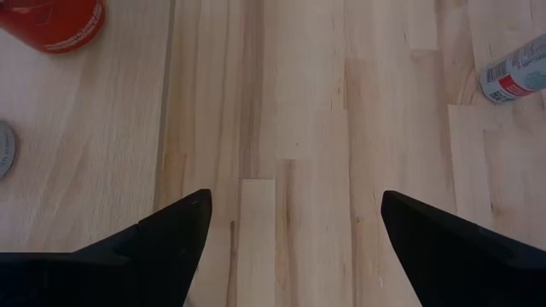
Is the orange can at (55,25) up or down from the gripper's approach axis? up
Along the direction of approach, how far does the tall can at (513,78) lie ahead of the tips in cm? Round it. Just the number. 25
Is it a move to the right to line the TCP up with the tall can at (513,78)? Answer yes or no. yes
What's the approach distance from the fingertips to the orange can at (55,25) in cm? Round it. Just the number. 11
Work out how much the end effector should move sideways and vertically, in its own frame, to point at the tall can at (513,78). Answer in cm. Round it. right by 28, up by 3
